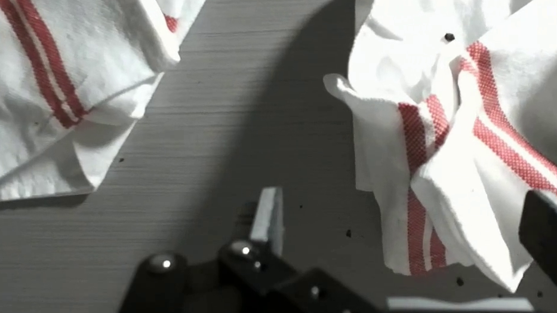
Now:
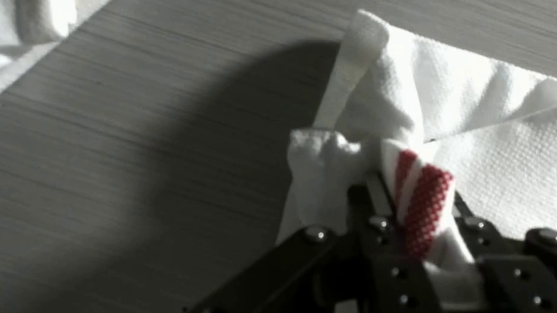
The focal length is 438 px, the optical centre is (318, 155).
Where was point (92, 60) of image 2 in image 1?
[191, 68]
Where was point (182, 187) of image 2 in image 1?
[276, 130]
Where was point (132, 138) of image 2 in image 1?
[234, 109]
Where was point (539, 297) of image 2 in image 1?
on the gripper
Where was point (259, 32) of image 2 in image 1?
[290, 12]
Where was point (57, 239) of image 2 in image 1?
[210, 188]
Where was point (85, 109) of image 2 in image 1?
[198, 101]
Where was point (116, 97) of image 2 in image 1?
[214, 87]
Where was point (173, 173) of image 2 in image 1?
[267, 123]
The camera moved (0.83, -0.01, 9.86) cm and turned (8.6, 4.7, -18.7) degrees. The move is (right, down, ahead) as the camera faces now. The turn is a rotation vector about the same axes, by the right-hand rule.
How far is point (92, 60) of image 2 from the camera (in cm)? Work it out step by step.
In image 1: (191, 68)
Lens distortion: small
With the camera's turn undone = (191, 68) rotated by (-8.6, -4.7, 18.7) degrees = (180, 91)
Disparity in x = 180 − 92 = 88 px
Pixels from centre = 180 − 318 = -138 px
Depth = (focal length × move right − pixels from centre × move ahead) / disparity = (438 × 0.83 − (-138) × 9.86) / 88 = (363.54 − (-1360.68)) / 88 = 1724.22 / 88 = 19.6 cm
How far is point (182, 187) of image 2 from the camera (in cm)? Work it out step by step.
In image 1: (276, 130)
Lens distortion: small
With the camera's turn undone = (276, 130) rotated by (-8.6, -4.7, 18.7) degrees = (240, 177)
Disparity in x = 240 − 182 = 58 px
Pixels from centre = 240 − 318 = -78 px
Depth = (focal length × move right − pixels from centre × move ahead) / disparity = (438 × 0.83 − (-78) × 9.86) / 58 = (363.54 − (-769.08)) / 58 = 1132.62 / 58 = 19.5 cm
